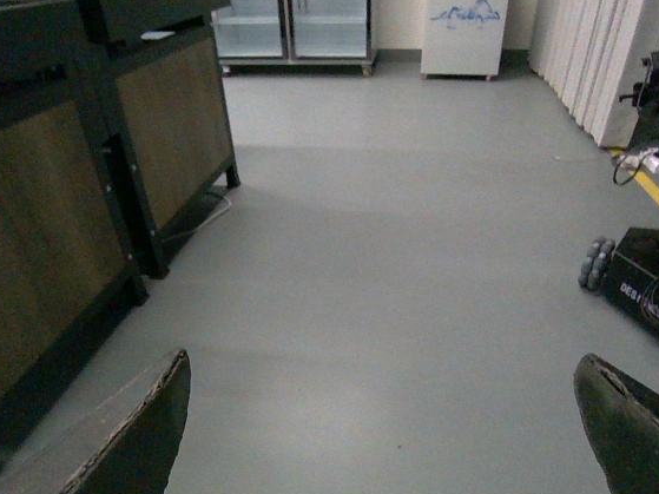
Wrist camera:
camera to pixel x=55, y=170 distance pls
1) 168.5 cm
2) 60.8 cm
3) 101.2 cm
3) 101.2 cm
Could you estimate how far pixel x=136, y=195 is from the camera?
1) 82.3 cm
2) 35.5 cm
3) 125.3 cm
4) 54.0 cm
3) 125.3 cm
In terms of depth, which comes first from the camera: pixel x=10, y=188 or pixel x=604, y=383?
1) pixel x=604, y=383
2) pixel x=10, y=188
1) pixel x=604, y=383
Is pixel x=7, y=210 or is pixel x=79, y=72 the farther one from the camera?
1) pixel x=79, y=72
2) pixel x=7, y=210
1) pixel x=79, y=72
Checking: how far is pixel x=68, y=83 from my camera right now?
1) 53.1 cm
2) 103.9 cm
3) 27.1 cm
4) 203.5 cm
2) 103.9 cm
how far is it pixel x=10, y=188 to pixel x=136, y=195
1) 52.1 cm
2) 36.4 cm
2) 36.4 cm
